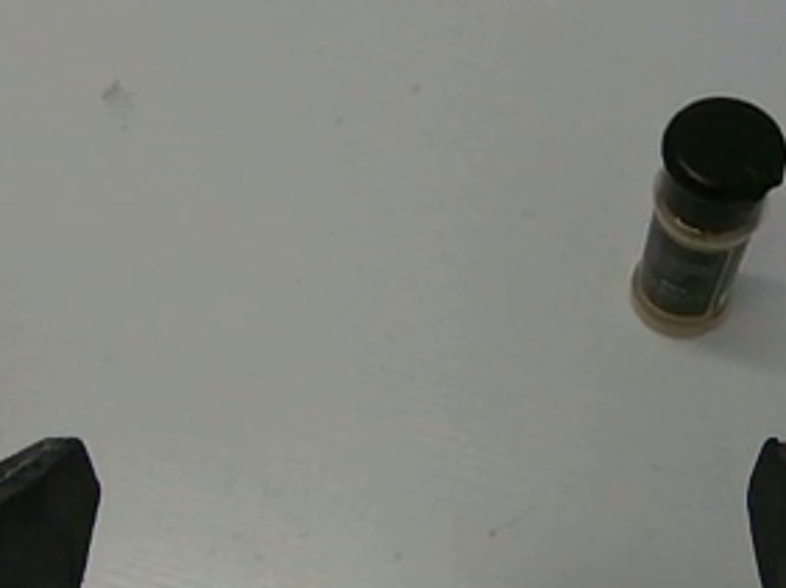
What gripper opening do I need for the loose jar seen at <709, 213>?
The loose jar seen at <709, 213>: about 3.5 centimetres.
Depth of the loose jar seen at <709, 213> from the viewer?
About 36.3 centimetres.
